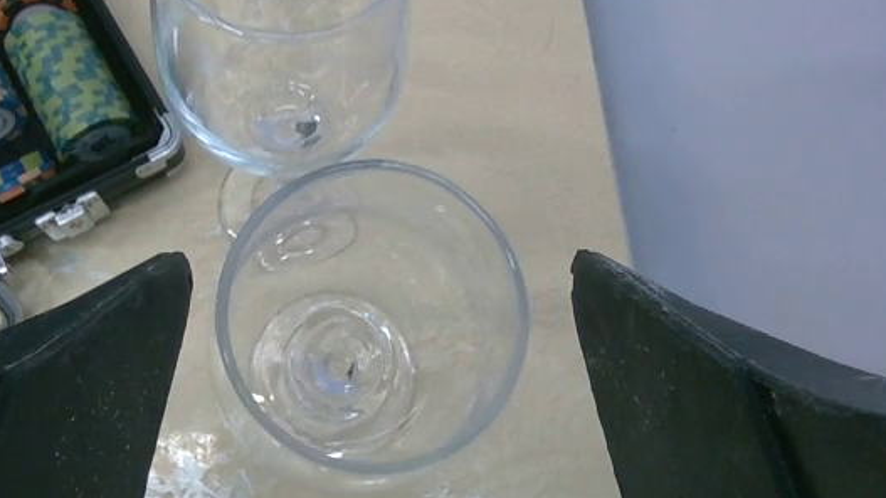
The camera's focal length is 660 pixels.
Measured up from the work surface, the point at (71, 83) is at 2 inches.
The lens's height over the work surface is 13 inches.
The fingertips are 7 inches off the work surface.
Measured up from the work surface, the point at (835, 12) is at 6 inches.
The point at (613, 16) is 0 inches above the work surface.
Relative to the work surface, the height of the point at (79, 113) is 2 inches.
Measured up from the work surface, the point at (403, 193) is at 0 inches.
